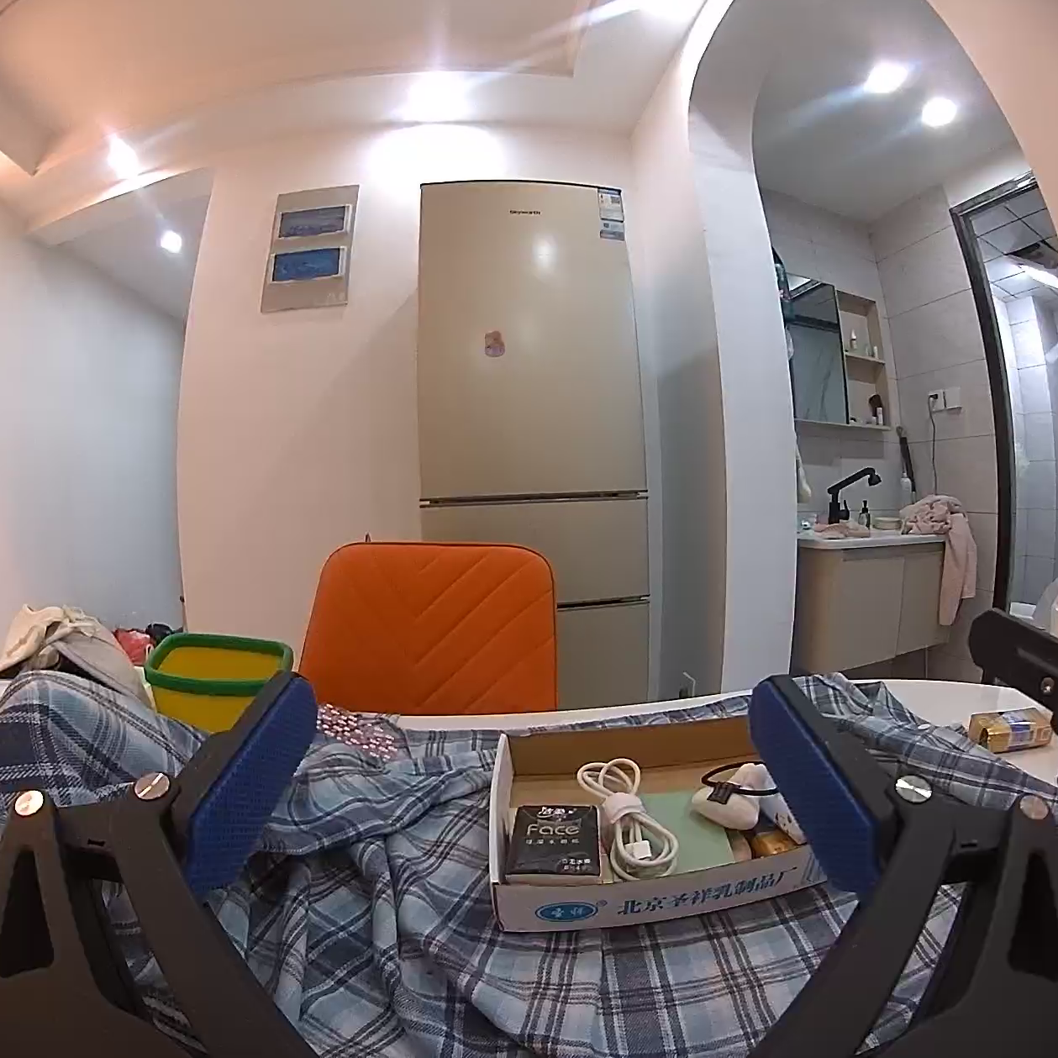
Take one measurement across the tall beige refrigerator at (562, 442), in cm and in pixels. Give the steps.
Physical size ~ 50.6 cm
Edge pixels: (420, 446), (643, 441)
Apparent size = sqrt((643 - 420)**2 + (446 - 441)**2) = 223 px
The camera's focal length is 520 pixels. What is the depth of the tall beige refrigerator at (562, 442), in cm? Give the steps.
Depth = focal length * physical size / apparent size = 520 * 50.6 / 223 = 118.0 cm
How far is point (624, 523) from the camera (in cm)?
116.9
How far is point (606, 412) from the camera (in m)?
1.155
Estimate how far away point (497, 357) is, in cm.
111.6
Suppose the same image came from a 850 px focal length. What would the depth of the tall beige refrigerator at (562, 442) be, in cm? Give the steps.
Depth = focal length * physical size / apparent size = 850 * 50.6 / 223 = 192.9 cm
